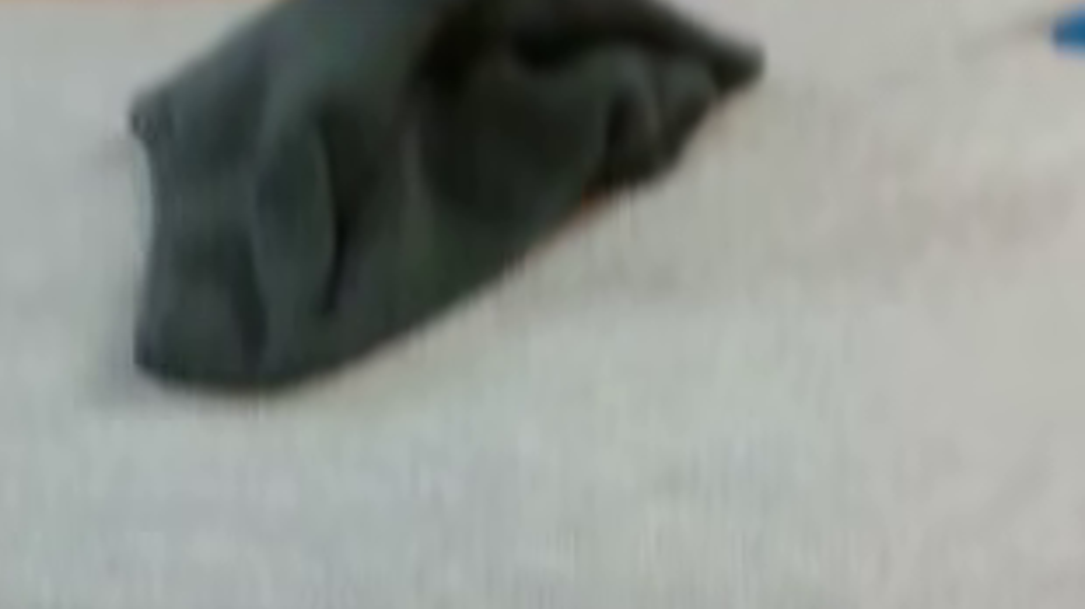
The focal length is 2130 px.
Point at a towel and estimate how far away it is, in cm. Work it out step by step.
Position in the image: (470, 71)
Edges: (280, 1), (499, 269)
Size in pixels = sqrt((499 - 280)^2 + (269 - 1)^2) = 346 px
Physical size: about 9.7 cm
Distance = focal length * physical size / size in pixels = 2130 * 9.7 / 346 = 59.7 cm
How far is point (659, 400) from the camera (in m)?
0.545
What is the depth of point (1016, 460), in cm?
51.8
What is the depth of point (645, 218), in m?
0.603
